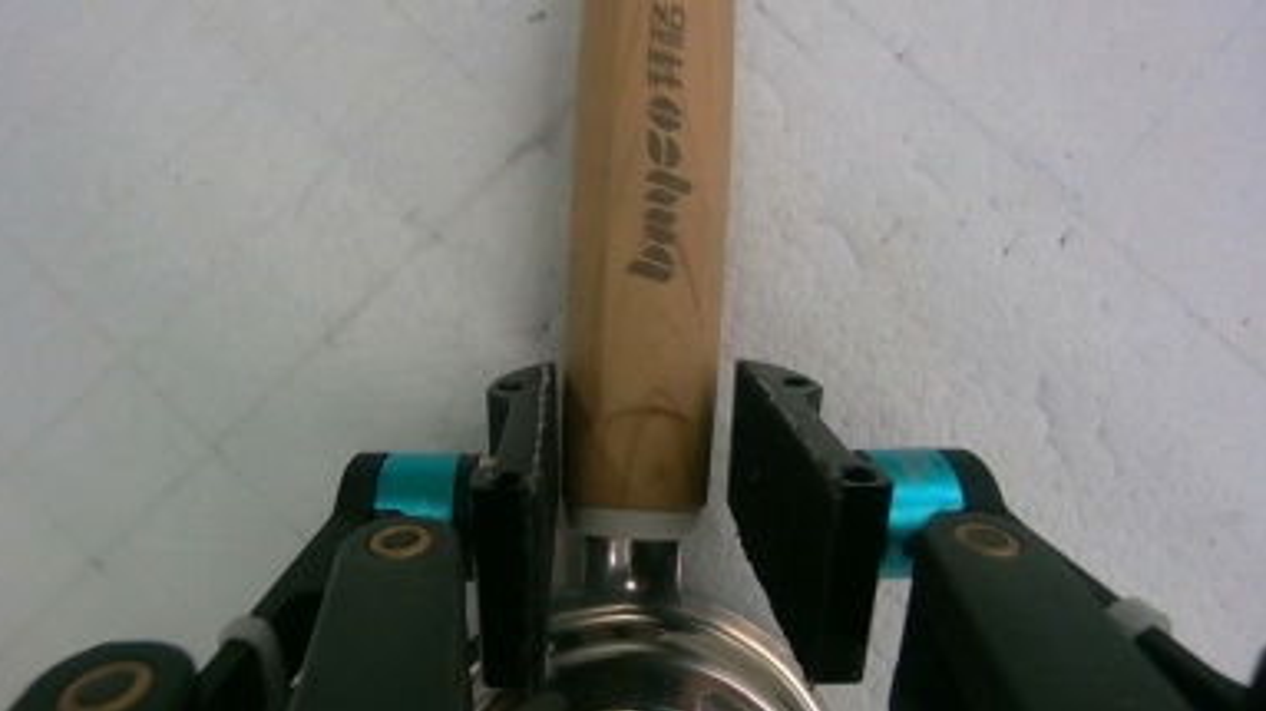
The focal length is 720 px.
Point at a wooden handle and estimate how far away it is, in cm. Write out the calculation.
Position in the image: (656, 41)
Edge pixels: (574, 251), (722, 257)
Size in the image = sqrt((722 - 574)**2 + (257 - 251)**2) = 148 px
Real size ~ 1.8 cm
Depth = focal length * real size / size in the image = 720 * 1.8 / 148 = 8.8 cm
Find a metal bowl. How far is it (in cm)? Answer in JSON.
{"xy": [675, 709], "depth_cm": 8.6}
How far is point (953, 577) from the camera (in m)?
0.061
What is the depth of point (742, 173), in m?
0.120
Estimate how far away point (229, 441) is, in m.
0.111
